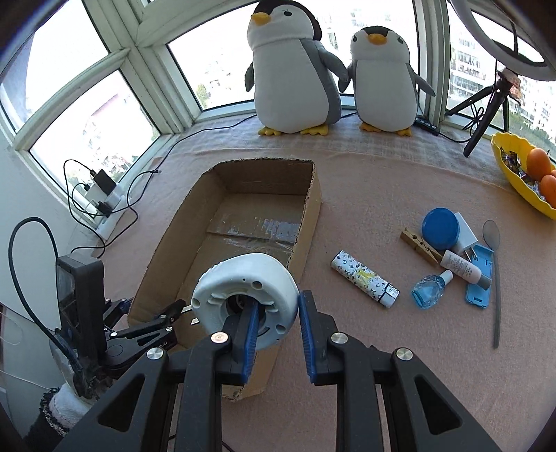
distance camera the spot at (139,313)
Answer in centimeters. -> around 21.1 cm
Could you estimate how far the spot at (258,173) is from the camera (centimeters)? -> around 28.9 cm
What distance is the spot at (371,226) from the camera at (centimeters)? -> around 24.7 cm
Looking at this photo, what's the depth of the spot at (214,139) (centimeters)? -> around 48.3 cm
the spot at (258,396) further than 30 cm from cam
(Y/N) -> N
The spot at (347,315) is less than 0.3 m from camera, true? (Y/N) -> Y
